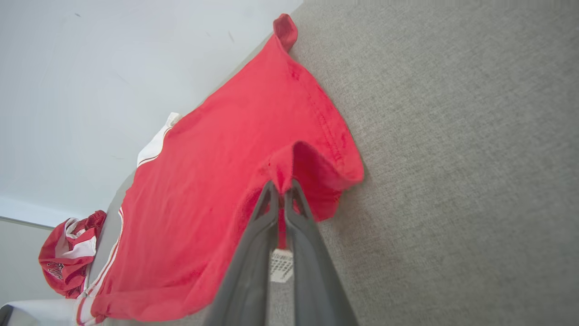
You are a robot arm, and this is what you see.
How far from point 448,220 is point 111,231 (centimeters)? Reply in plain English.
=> The distance of point 111,231 from point 448,220 is about 59.5cm.
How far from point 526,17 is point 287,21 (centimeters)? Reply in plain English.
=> The distance of point 287,21 from point 526,17 is about 23.9cm.
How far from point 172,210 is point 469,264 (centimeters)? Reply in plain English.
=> The distance of point 469,264 from point 172,210 is about 31.3cm.
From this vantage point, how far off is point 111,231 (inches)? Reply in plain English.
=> The distance between the lens and point 111,231 is 18.5in.
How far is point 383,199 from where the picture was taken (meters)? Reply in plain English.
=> Point 383,199 appears at a camera distance of 0.137m.
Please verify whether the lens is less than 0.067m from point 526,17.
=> No
